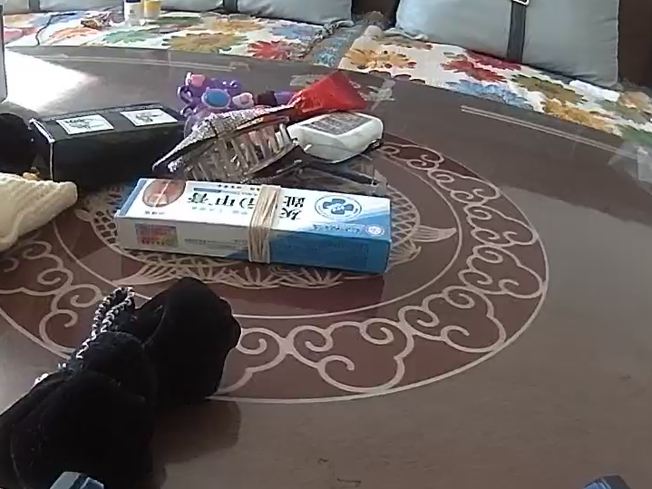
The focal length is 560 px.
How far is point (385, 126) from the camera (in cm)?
47.9
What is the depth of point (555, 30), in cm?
112.2
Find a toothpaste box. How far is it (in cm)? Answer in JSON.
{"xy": [229, 220], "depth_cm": 27.3}
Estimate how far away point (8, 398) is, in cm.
19.8
